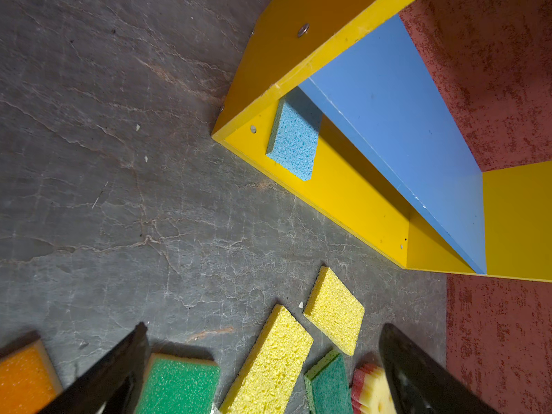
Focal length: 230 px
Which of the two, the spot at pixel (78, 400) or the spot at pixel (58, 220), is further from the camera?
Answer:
the spot at pixel (58, 220)
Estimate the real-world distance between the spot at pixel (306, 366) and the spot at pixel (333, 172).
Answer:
27.6cm
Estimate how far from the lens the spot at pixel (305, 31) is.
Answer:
17.9cm
